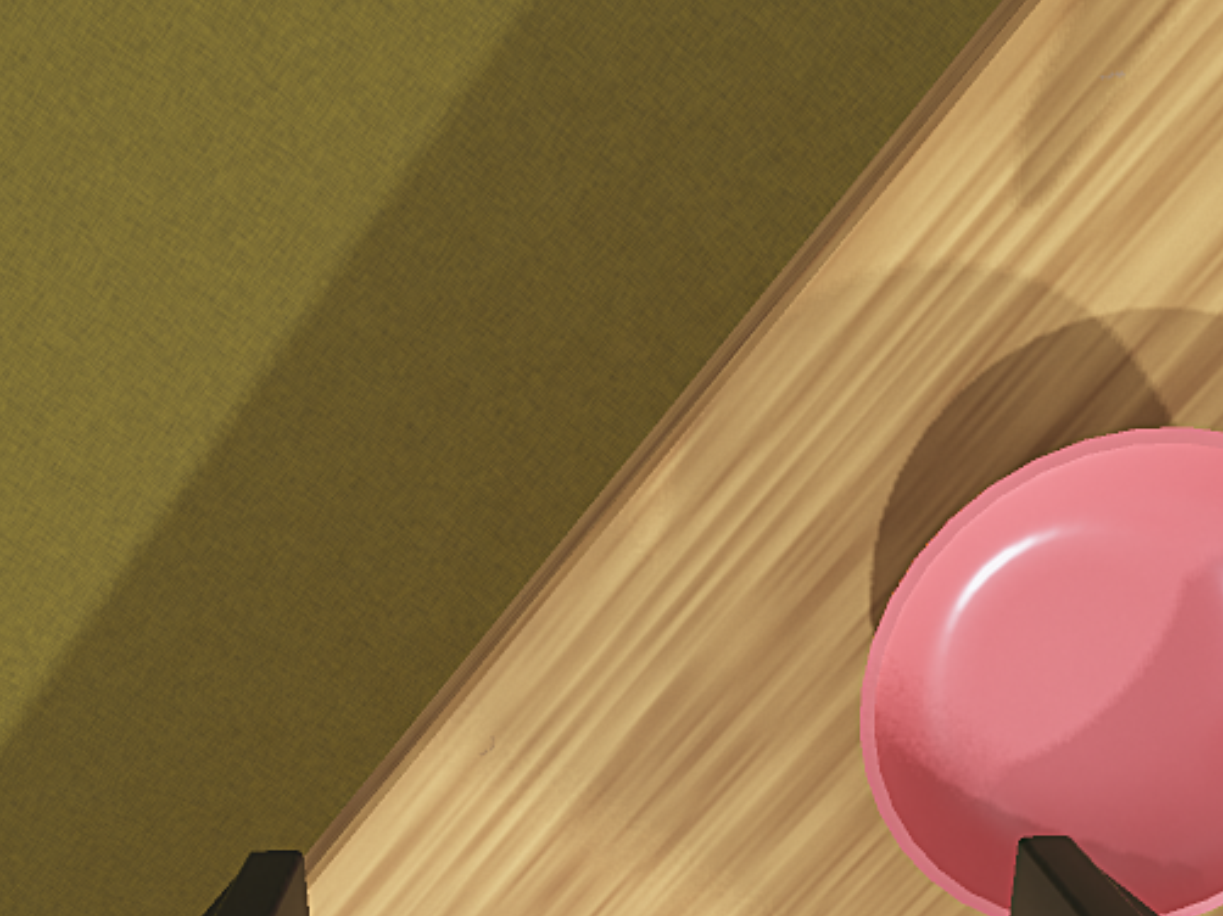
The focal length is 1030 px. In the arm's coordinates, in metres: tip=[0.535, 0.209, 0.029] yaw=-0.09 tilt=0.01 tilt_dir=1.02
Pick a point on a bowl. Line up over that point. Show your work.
Bowl: pixel (1087, 676)
Where the gripper would land: (616, 617)
Offset right in the picture ≈ 0.108 m
Offset up in the picture ≈ -0.014 m
Picture right, in the arm's axes = (cos(yaw), sin(yaw)) = (cos(-0.09), sin(-0.09)) = (0.996, -0.090)
Picture up, in the arm's axes = (-sin(yaw), cos(yaw)) = (0.090, 0.996)
Move = offset right × picture right + offset up × picture up = 0.108 × (0.996, -0.090) + (-0.014) × (0.090, 0.996) = (0.106, -0.024) m
Target = tip + move = (0.535, 0.209) + (0.106, -0.024) = (0.641, 0.185) m
Distance to move = √(0.106² + (-0.024)²) = 0.109 m
Already lined up (within 0.02 m)? 0.109 ≥ 0.02, so no
